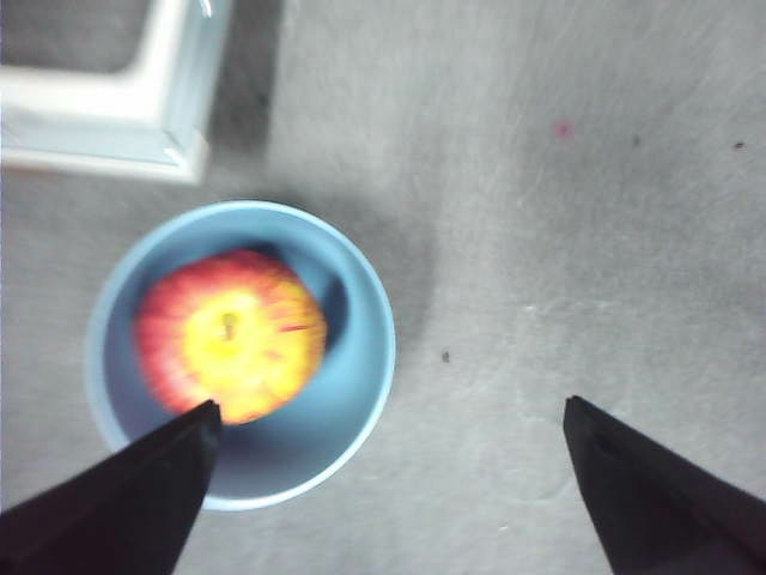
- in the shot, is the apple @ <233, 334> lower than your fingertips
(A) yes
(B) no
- B
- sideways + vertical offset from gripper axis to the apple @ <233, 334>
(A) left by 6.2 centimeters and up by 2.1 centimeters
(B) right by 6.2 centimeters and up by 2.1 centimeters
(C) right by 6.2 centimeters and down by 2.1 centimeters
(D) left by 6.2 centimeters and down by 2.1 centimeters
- D
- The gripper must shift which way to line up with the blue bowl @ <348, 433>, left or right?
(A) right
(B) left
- B
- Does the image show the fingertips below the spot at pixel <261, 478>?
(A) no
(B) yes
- A
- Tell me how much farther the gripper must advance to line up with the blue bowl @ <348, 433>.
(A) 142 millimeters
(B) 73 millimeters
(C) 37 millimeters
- B
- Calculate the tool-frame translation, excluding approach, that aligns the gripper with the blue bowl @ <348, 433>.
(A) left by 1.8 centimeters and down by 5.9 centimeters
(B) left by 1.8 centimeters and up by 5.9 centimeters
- A
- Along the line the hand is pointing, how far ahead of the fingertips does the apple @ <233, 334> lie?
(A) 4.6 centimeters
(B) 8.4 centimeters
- B
